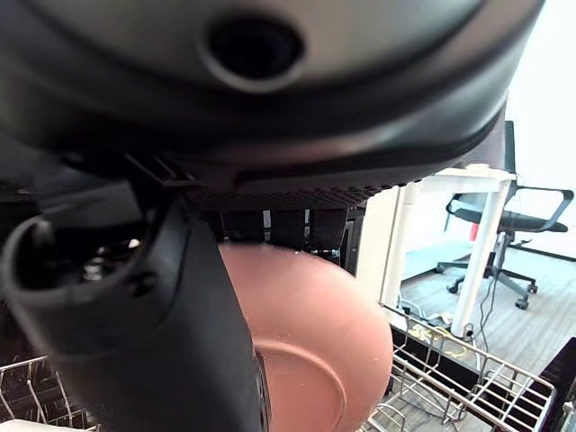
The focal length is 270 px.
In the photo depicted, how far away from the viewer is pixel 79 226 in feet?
0.17

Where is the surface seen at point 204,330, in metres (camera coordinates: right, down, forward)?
(-0.019, 0.024, 0.063)

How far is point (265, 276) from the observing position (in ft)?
0.37

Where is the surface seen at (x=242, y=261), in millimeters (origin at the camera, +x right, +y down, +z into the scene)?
(-19, 15, 112)

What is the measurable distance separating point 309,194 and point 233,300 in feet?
0.12

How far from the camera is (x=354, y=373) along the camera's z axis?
0.414 feet

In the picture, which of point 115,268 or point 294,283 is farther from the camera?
point 294,283

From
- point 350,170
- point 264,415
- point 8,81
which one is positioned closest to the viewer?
point 8,81

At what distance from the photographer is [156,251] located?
0.05 m

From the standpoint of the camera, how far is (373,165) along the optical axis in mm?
64

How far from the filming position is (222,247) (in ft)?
0.37

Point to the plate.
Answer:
(315,351)

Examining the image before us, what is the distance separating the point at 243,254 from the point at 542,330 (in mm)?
1668

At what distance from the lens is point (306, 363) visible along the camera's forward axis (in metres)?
0.12

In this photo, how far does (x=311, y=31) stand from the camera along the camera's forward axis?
4.5 cm

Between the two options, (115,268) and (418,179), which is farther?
(418,179)

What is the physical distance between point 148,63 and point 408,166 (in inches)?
2.26

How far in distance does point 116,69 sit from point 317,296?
9.7 centimetres
